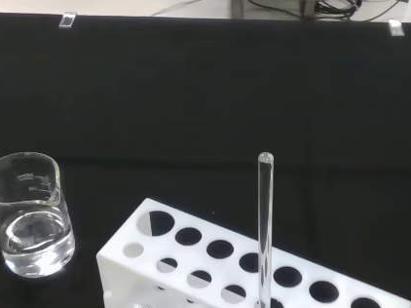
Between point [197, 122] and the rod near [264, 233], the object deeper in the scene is point [197, 122].
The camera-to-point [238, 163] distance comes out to 67.3 cm.
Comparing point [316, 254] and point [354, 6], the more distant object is point [354, 6].
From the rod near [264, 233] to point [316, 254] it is 24.6 cm.
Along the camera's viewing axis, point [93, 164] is 67.5 cm out.
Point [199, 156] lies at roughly 68.3 cm from the camera.
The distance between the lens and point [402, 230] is 59.0 cm.
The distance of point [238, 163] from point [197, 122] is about 9.2 cm.
